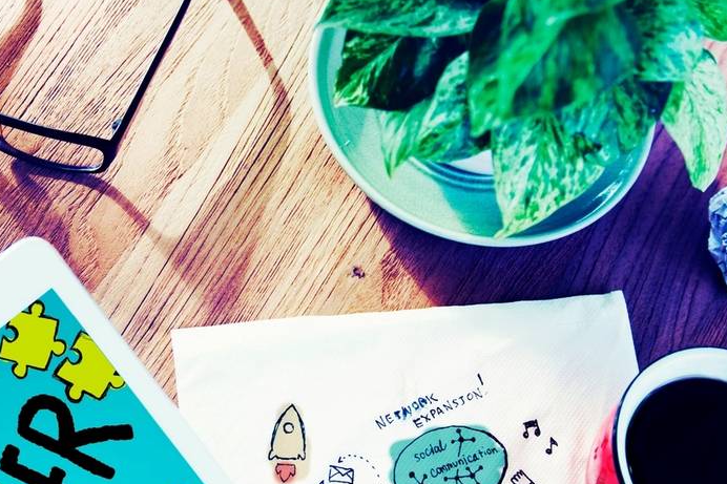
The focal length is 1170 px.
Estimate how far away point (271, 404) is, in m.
0.413
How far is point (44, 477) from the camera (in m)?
0.376
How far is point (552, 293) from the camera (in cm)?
42.9
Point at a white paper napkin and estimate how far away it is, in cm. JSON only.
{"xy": [448, 451], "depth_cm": 41.7}
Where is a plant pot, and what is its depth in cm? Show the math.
Position in the image: (445, 182)
Opposite edges: (316, 119), (589, 225)
Apparent size = √((589 − 316)² + (225 − 119)²) = 293 px
Real size ≈ 9.7 cm
Depth = focal length × real size ÷ apparent size = 1170 × 9.7 ÷ 293 = 38.7 cm
